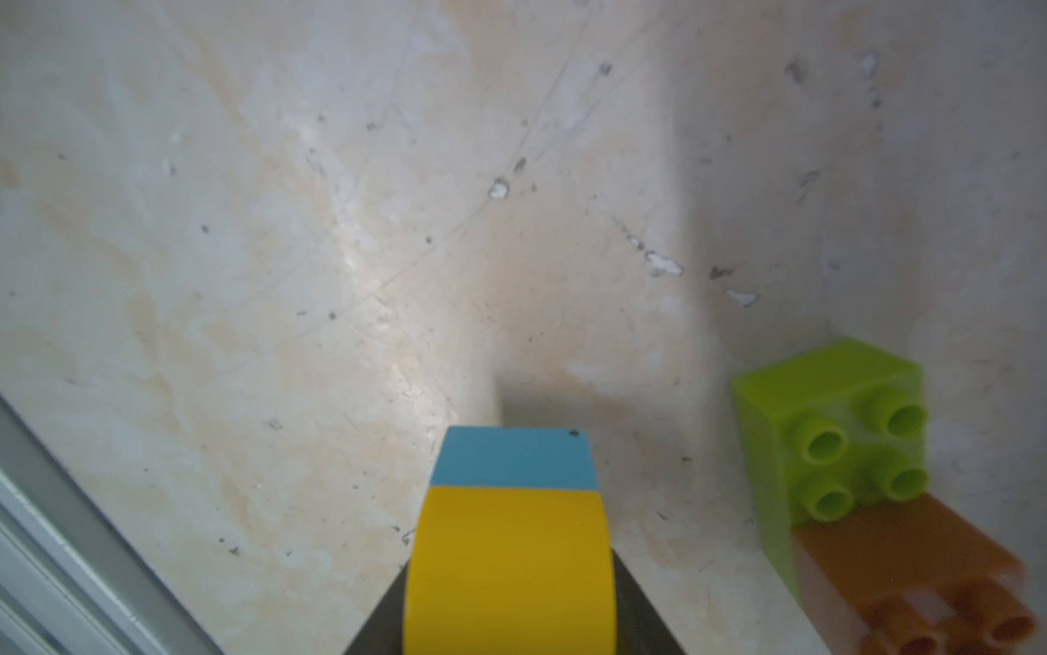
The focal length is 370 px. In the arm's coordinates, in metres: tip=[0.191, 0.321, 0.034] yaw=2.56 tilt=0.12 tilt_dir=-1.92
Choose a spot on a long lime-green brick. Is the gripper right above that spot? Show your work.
Long lime-green brick: at (815, 385)
Going straight down, the gripper lands at: (521, 491)
Gap right in the image ≈ 0.070 m
Gap up in the image ≈ 0.043 m
Image right, in the arm's axes = (cos(yaw), sin(yaw)) = (cos(2.56), sin(2.56)) = (-0.836, 0.549)
Image up, in the arm's axes = (-sin(yaw), cos(yaw)) = (-0.549, -0.836)
Move = gap right × image right + gap up × image up = 0.070 × (-0.836, 0.549) + 0.043 × (-0.549, -0.836) = (-0.082, 0.002) m
New position = tip + move = (0.191, 0.321) + (-0.082, 0.002) = (0.109, 0.323) m
Length of the move = √((-0.082)² + 0.002²) = 0.082 m
Lined up (within 0.02 m)? 0.082 ≥ 0.02, so no
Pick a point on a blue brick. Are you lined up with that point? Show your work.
Blue brick: at (513, 460)
Going straight down, the gripper lands at: (521, 491)
Gap right in the image ≈ -0.001 m
Gap up in the image ≈ 0.031 m
Image right, in the arm's axes = (cos(yaw), sin(yaw)) = (cos(2.56), sin(2.56)) = (-0.836, 0.549)
Image up, in the arm's axes = (-sin(yaw), cos(yaw)) = (-0.549, -0.836)
Move = gap right × image right + gap up × image up = -0.001 × (-0.836, 0.549) + 0.031 × (-0.549, -0.836) = (-0.016, -0.026) m
New position = tip + move = (0.191, 0.321) + (-0.016, -0.026) = (0.175, 0.295) m
Length of the move = √((-0.016)² + (-0.026)²) = 0.031 m
Lined up (within 0.02 m)? 0.031 ≥ 0.02, so no
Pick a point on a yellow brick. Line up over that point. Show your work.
Yellow brick: at (509, 573)
Going straight down, the gripper lands at: (521, 491)
Gap right in the image ≈ 0.000 m
Gap up in the image ≈ 0.022 m (measured parallel to the ground, though from here the point appears below the landing spot)
Image right, in the arm's axes = (cos(yaw), sin(yaw)) = (cos(2.56), sin(2.56)) = (-0.836, 0.549)
Image up, in the arm's axes = (-sin(yaw), cos(yaw)) = (-0.549, -0.836)
Move = gap right × image right + gap up × image up = 0.000 × (-0.836, 0.549) + 0.022 × (-0.549, -0.836) = (-0.012, -0.018) m
New position = tip + move = (0.191, 0.321) + (-0.012, -0.018) = (0.179, 0.303) m
Length of the move = √((-0.012)² + (-0.018)²) = 0.022 m
Lined up to begin with (within 0.02 m)? 0.022 ≥ 0.02, so no
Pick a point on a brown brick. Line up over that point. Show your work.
Brown brick: at (907, 545)
Going straight down, the gripper lands at: (521, 491)
Gap right in the image ≈ 0.087 m
Gap up in the image ≈ 0.014 m (measured parallel to the ground, though from here the point appears below the landing spot)
Image right, in the arm's axes = (cos(yaw), sin(yaw)) = (cos(2.56), sin(2.56)) = (-0.836, 0.549)
Image up, in the arm's axes = (-sin(yaw), cos(yaw)) = (-0.549, -0.836)
Move = gap right × image right + gap up × image up = 0.087 × (-0.836, 0.549) + 0.014 × (-0.549, -0.836) = (-0.080, 0.036) m
New position = tip + move = (0.191, 0.321) + (-0.080, 0.036) = (0.111, 0.357) m
Length of the move = √((-0.080)² + 0.036²) = 0.088 m
Lined up to begin with (within 0.02 m)? 0.088 ≥ 0.02, so no
